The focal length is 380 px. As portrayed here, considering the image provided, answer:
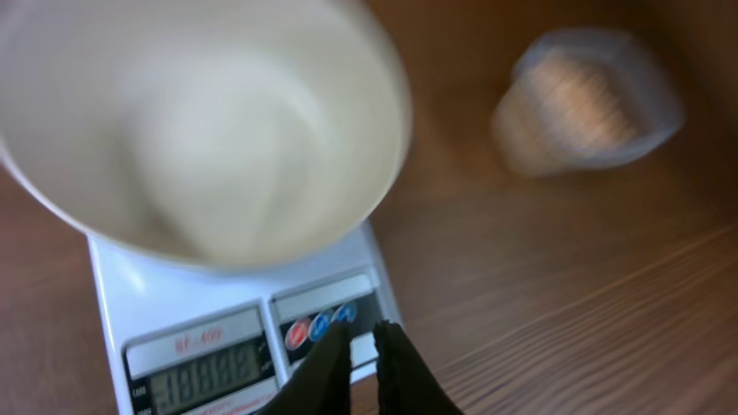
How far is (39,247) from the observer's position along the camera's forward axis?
195mm

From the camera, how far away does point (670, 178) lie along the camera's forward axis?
43.5 cm

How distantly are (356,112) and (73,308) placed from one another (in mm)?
180

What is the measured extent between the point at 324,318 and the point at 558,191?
0.26 metres

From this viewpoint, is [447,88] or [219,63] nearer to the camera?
[219,63]

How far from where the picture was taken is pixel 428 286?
26.9 cm

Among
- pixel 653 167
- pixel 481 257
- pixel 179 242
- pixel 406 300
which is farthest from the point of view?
pixel 653 167

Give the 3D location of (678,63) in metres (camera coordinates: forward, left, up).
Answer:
(0.555, -0.464, 0.217)

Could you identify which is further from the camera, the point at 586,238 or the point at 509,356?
the point at 586,238

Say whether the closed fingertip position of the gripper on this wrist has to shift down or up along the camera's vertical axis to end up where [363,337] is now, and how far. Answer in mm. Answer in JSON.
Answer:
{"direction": "down", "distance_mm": 42}

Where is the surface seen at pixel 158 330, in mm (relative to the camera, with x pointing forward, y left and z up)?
(182, 103, -60)

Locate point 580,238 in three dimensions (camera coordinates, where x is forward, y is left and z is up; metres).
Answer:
(0.343, -0.195, -0.027)

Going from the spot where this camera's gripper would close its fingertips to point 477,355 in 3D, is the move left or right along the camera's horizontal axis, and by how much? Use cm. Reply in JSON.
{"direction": "right", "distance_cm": 7.7}

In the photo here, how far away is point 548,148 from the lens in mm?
316

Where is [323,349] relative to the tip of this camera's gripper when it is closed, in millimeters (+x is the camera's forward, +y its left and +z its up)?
(-20, 8, 5)

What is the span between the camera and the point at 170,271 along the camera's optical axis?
0.629 feet

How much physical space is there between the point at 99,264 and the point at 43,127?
0.07m

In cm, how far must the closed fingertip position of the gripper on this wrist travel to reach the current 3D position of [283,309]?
12.3

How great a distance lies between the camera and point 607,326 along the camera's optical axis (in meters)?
0.32

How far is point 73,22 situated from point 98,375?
0.542ft

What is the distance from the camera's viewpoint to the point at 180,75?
205mm

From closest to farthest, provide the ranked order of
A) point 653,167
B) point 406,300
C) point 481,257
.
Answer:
point 406,300 < point 481,257 < point 653,167

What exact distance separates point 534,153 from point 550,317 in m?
0.14

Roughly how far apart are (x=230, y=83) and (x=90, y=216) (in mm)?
114

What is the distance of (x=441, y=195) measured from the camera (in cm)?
30.2

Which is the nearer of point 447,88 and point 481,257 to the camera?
point 481,257

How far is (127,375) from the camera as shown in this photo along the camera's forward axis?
6.78 inches
